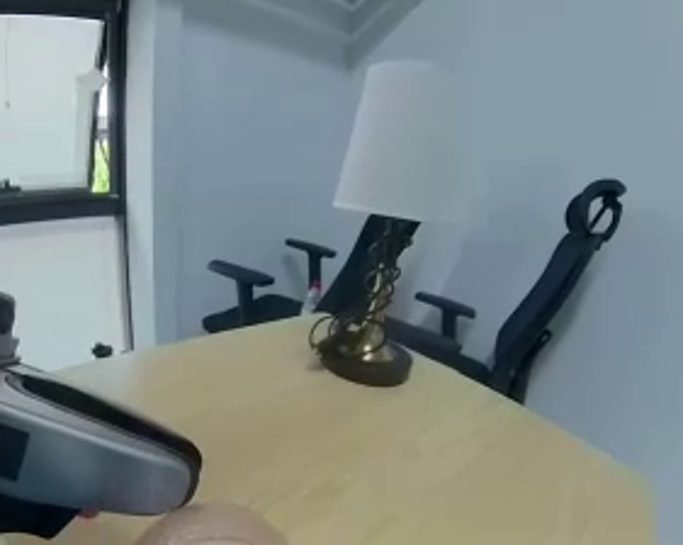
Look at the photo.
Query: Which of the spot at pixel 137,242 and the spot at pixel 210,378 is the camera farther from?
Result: Of the spot at pixel 137,242 and the spot at pixel 210,378, the one sitting further away is the spot at pixel 137,242.
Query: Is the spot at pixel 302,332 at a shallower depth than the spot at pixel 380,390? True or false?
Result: false
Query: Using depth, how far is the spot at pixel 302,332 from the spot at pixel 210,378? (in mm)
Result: The real-world distance between the spot at pixel 302,332 and the spot at pixel 210,378 is approximately 225 millimeters.
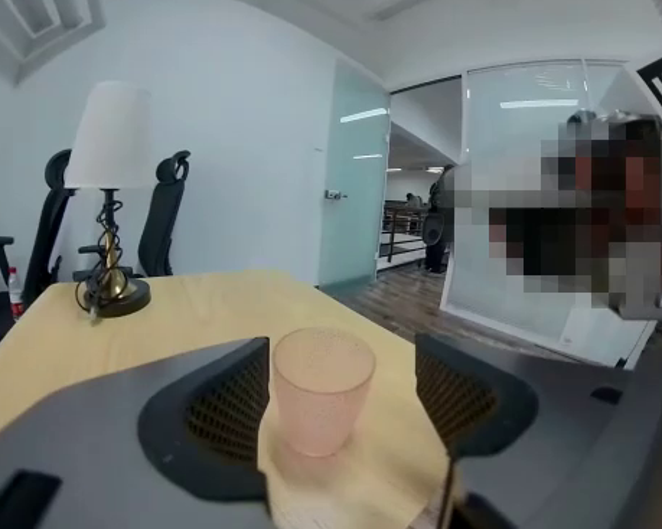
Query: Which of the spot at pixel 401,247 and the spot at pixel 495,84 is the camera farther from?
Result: Of the spot at pixel 401,247 and the spot at pixel 495,84, the one sitting further away is the spot at pixel 401,247.
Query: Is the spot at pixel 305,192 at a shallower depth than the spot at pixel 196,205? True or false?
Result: false
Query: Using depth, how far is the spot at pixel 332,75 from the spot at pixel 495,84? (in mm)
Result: The real-world distance between the spot at pixel 332,75 and the spot at pixel 495,84 is approximately 1501 millimeters.
